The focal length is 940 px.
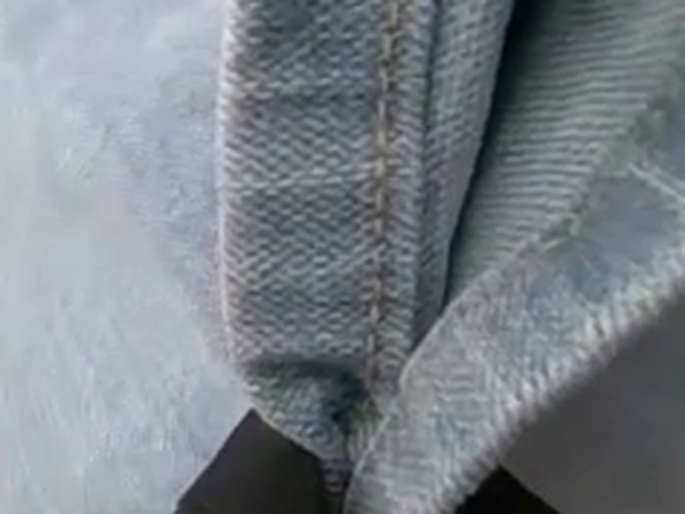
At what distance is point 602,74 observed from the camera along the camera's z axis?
0.275 ft

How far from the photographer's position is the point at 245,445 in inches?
3.41

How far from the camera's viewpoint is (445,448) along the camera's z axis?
77 mm

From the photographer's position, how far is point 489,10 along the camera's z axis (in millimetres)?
83

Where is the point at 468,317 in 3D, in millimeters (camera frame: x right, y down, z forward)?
(11, 5, 84)

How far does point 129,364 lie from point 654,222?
0.229ft

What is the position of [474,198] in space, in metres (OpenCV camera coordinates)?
(0.012, -0.005, 0.089)

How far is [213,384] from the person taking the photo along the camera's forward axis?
0.11 metres

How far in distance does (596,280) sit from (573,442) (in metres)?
0.16

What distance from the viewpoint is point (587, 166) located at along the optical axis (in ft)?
0.27

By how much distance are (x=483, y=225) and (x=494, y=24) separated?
18 mm

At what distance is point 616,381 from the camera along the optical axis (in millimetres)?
229

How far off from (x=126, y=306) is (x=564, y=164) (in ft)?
0.20

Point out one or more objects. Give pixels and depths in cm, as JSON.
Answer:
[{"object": "jeans", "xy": [361, 381], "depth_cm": 8.8}]

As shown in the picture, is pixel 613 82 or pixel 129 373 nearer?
pixel 613 82

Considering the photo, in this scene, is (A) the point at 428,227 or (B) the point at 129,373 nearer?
(A) the point at 428,227

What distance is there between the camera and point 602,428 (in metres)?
0.23
